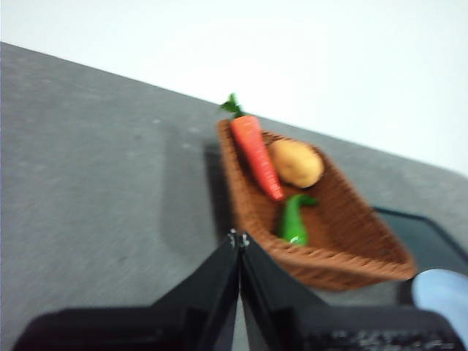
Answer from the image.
how far do I still have to push forward to be even with the carrot at 256,153
(Unit: centimetres)
=> roughly 34.1 cm
Where does the carrot at 256,153 sit laterally compared with the fingertips? (Unit: centimetres)
=> 2.2 cm right
Which is nearer the gripper: the rounded orange-yellow fruit at 295,162, or the pepper at 292,219?
=> the pepper
